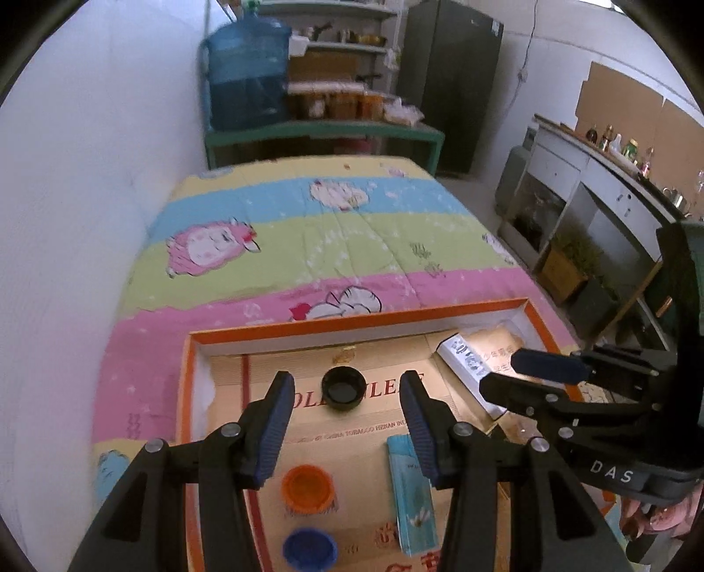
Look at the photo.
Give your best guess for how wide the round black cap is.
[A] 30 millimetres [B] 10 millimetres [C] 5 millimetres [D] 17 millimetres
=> A
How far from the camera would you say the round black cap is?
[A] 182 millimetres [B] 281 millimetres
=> A
